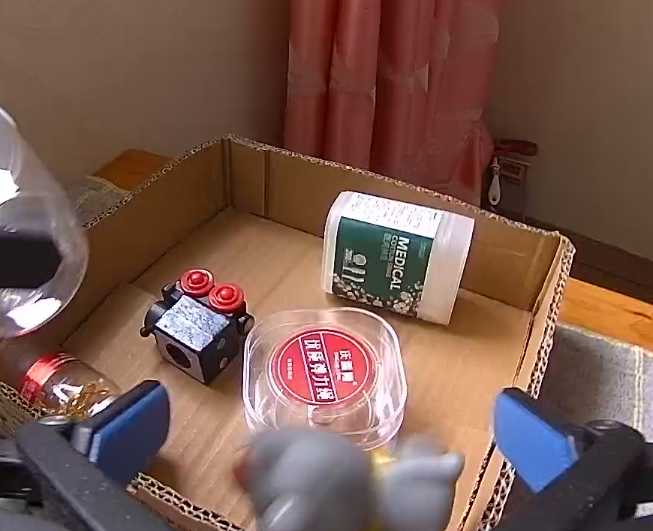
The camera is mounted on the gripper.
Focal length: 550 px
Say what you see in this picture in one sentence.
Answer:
An open cardboard box holds a few small items, including a clear plastic container with a red label, a white container with a green label and a black toy with red round parts on top.
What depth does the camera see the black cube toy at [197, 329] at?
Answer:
Around 28.5 centimetres.
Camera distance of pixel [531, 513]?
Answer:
Around 6.5 centimetres.
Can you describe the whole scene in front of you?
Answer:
Your gripper's blue-padded fingers are at the bottom of the view, with a blurry grey object between them. Beyond them is an open cardboard box holding several containers and a small black toy. A pinkish-red curtain hangs against a plain wall in the background.
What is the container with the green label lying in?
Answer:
It is lying in an open cardboard box.
